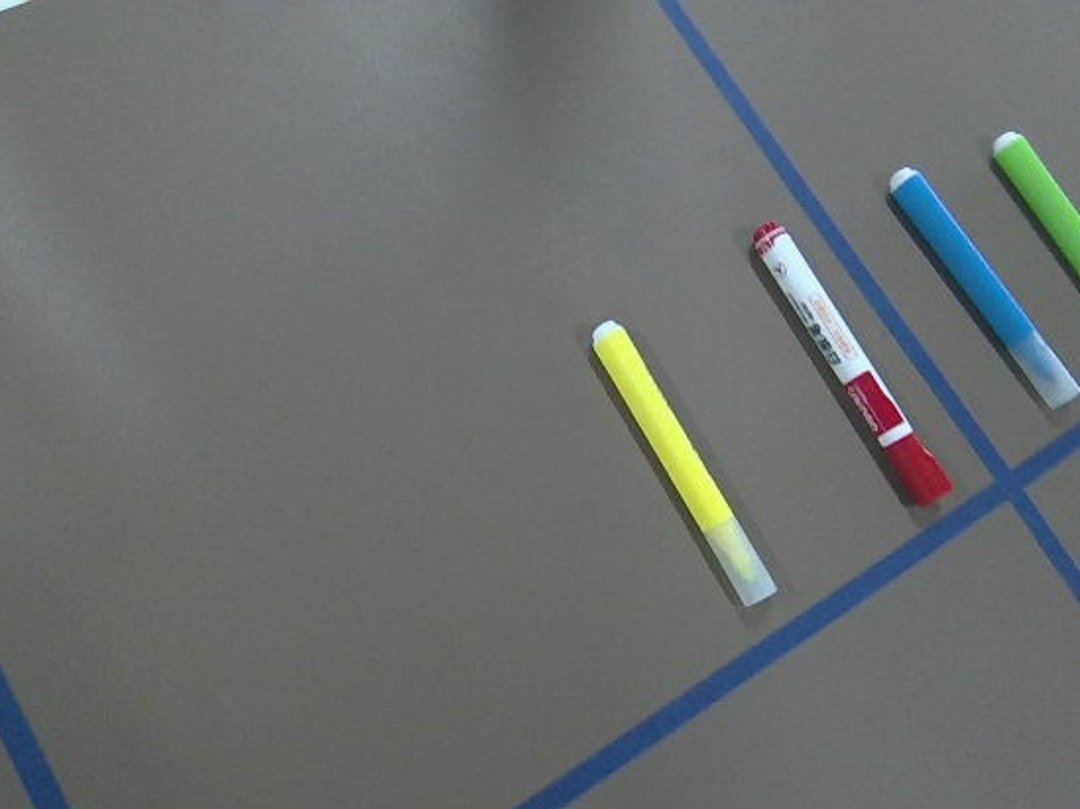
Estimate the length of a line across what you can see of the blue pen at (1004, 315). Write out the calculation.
Physical size ≈ 12.8 cm
Opposite edges: (897, 171), (1067, 400)
Size in pixels = √((1067 − 897)² + (400 − 171)²) = 285 px
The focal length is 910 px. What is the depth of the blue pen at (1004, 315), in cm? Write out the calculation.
Depth = focal length × physical size ÷ size in pixels = 910 × 12.8 ÷ 285 = 40.9 cm
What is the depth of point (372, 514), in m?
0.351
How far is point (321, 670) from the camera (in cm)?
33.3
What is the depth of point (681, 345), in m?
0.388
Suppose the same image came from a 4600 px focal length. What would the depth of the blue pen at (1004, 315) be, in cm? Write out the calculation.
Depth = focal length × physical size ÷ size in pixels = 4600 × 12.8 ÷ 285 = 206.6 cm
